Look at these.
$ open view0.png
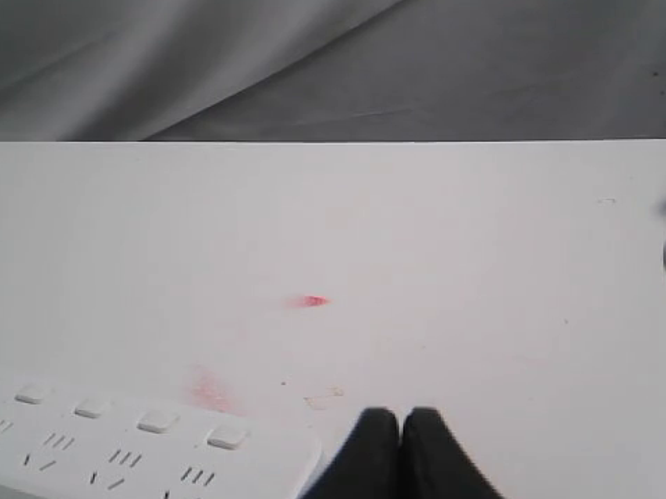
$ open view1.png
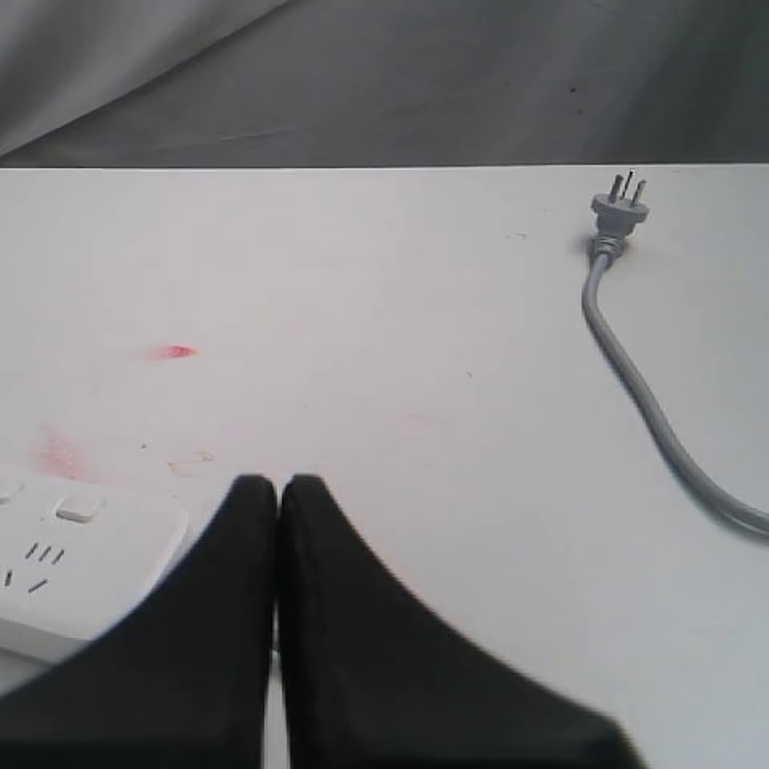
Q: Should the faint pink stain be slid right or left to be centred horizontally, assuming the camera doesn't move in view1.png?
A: right
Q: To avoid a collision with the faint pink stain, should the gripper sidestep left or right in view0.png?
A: right
